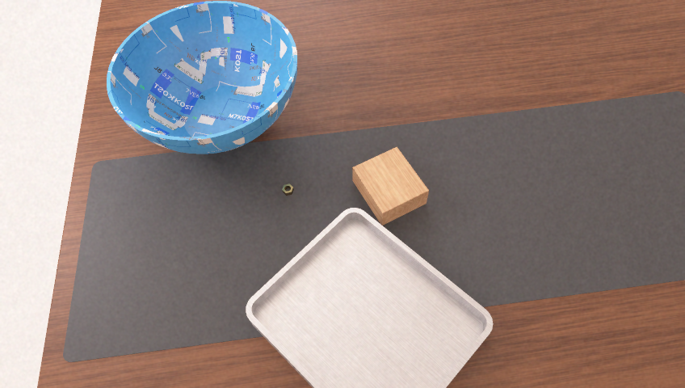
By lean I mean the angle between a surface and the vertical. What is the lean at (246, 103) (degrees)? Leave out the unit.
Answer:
90
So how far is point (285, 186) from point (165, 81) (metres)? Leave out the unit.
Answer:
0.176
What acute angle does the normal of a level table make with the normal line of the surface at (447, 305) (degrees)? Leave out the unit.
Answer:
0
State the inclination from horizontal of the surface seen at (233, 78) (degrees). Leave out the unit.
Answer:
41
